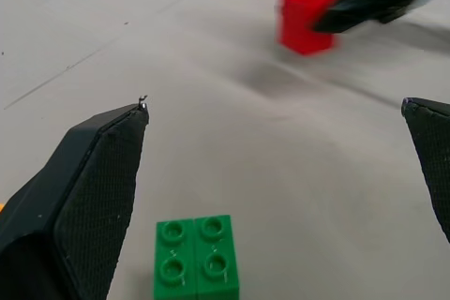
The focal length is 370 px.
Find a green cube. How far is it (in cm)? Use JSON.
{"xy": [191, 280], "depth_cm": 13.6}
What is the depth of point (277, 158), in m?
0.234
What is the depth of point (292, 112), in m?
0.272
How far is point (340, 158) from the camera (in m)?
0.234
